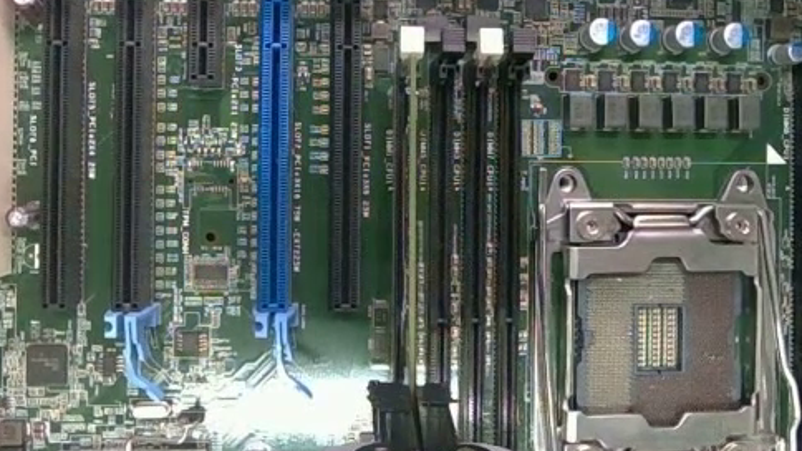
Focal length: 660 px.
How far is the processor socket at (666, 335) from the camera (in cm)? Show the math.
Actual span ≈ 8.0 cm
Edges: (531, 333), (785, 338)
Apparent span = √((785 - 531)² + (338 - 333)²) = 254 px
Depth = focal length · actual span / apparent span = 660 · 8.0 / 254 = 20.8 cm
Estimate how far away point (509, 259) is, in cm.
19.8
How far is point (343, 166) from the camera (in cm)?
19.6
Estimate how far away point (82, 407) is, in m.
0.19
